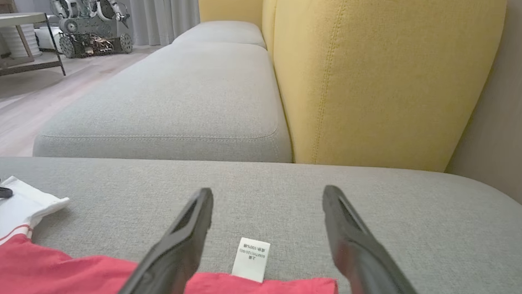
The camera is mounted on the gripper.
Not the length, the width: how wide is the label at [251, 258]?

~1.1 in

